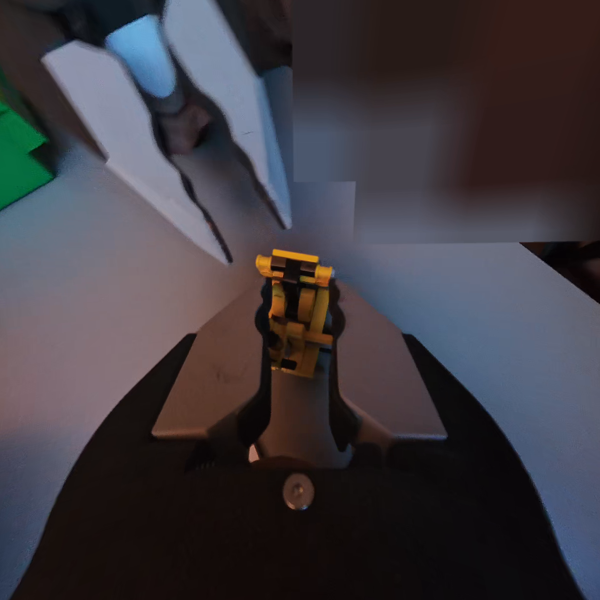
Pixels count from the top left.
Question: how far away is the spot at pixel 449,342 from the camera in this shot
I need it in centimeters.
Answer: 16.0 centimeters

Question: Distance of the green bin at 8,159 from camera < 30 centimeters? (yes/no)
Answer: yes

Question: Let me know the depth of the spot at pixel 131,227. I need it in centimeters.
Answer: 20.1 centimeters

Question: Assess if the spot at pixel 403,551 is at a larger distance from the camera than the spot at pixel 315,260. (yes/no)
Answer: no

